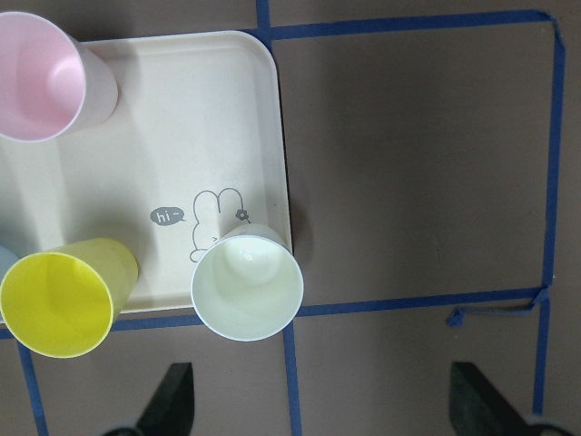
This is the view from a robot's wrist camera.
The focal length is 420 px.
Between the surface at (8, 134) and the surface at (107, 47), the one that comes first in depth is the surface at (8, 134).
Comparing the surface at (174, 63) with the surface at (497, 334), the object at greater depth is the surface at (497, 334).
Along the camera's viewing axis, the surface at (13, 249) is 0.335 metres out.
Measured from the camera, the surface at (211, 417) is 0.375 metres away.
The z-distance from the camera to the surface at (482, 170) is 0.339 metres.
